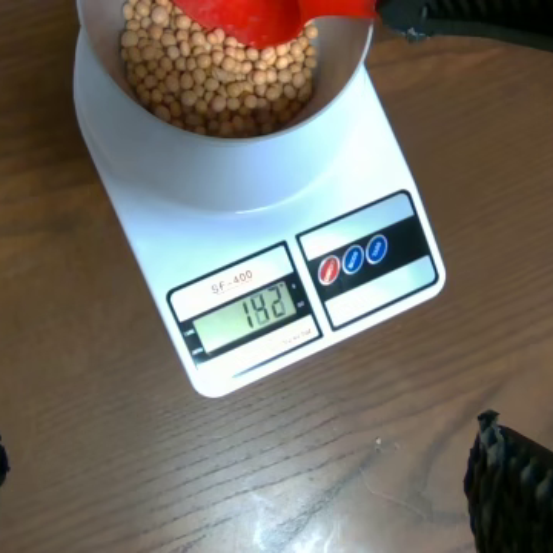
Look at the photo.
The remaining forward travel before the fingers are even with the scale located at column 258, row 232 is 0.17 m.
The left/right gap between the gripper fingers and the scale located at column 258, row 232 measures 0.01 m to the right.
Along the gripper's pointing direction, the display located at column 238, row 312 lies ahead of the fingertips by 0.15 m.
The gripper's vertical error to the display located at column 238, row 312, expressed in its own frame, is 0.06 m down.
